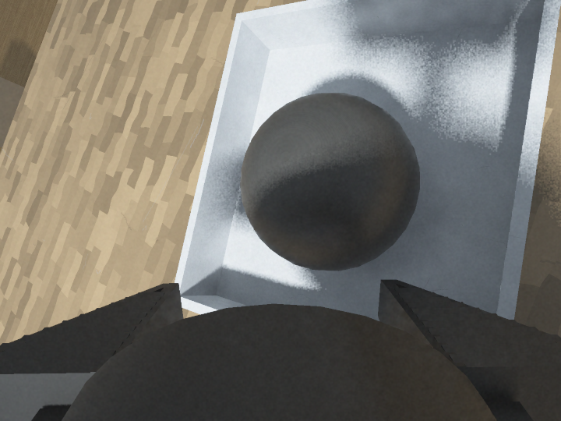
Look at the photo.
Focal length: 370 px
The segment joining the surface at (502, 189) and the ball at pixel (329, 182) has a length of 0.078 m.
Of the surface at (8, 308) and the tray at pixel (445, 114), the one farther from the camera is the surface at (8, 308).
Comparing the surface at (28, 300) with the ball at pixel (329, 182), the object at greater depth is the surface at (28, 300).
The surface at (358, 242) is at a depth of 0.117 m.
